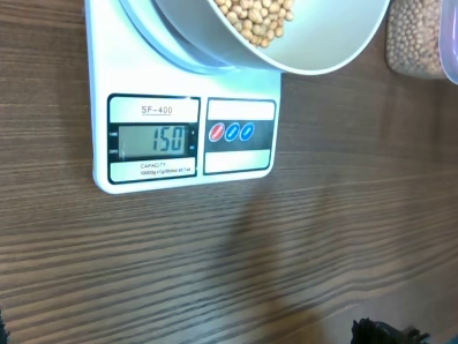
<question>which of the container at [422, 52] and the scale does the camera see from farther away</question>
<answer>The container.</answer>
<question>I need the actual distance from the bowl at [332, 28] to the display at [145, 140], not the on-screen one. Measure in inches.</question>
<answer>Around 5.4 in.</answer>
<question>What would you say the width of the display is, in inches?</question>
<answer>Around 0.8 in.</answer>
